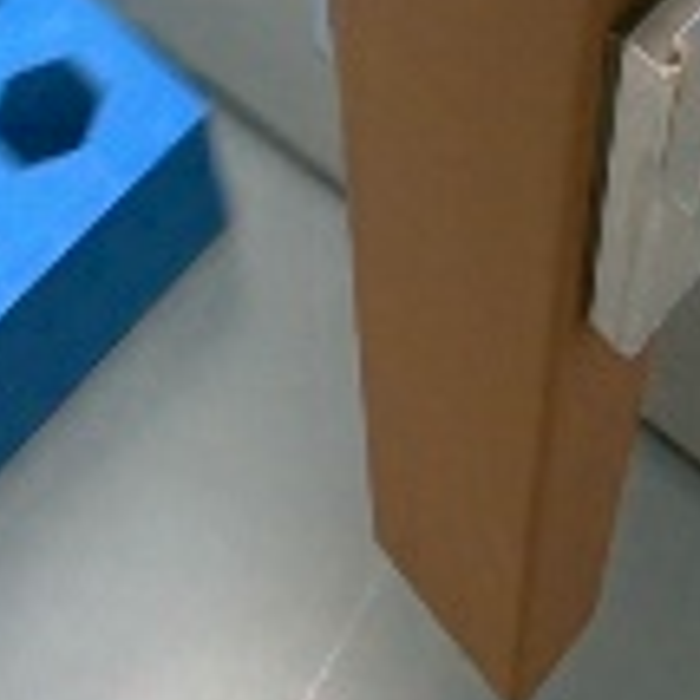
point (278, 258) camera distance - 421 mm
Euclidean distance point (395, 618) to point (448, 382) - 194 mm
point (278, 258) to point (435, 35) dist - 295 mm
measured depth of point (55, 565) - 370 mm
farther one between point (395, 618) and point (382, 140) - point (395, 618)
